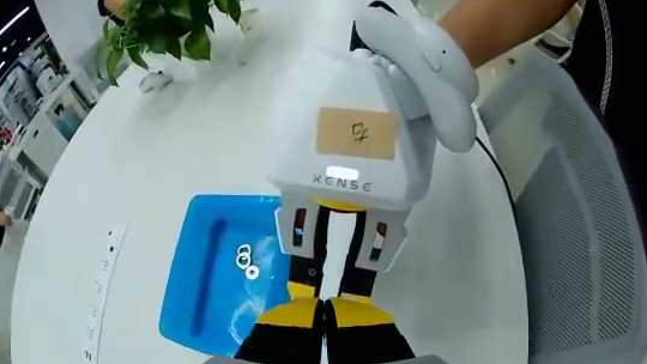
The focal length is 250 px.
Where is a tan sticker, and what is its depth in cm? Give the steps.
Location: (348, 132)
Edges: (318, 129), (396, 136)
Size in the image = √((396 - 318)² + (136 - 129)²) = 78 px
Actual size ≈ 2.6 cm
Depth = focal length × actual size / size in the image = 250 × 2.6 / 78 = 8.3 cm
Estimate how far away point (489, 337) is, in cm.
18.8
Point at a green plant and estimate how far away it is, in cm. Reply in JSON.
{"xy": [167, 12], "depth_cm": 32.6}
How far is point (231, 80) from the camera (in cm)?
49.9
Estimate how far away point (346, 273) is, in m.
0.16
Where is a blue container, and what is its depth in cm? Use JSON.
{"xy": [212, 305], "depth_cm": 24.4}
